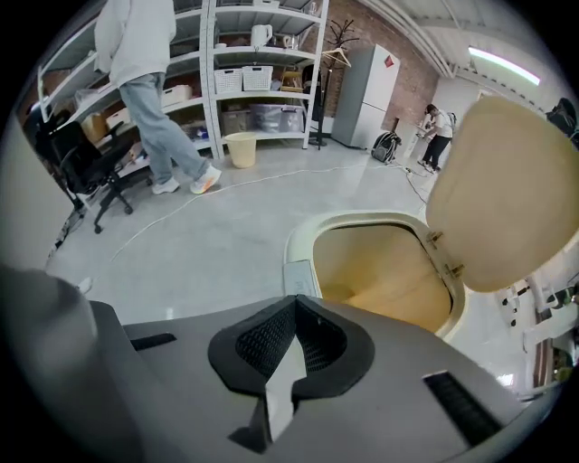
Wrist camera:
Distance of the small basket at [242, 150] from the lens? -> From where the picture was taken, the small basket at [242, 150] is about 955 millimetres away.
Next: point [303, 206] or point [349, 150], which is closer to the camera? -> The nearer to the camera, of point [303, 206] and point [349, 150], is point [303, 206].
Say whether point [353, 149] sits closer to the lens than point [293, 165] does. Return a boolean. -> false
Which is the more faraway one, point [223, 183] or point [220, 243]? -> From the camera's viewpoint, the farther of point [223, 183] and point [220, 243] is point [223, 183].
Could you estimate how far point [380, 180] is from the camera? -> Along the camera's viewing axis, point [380, 180] is 1207 millimetres out.
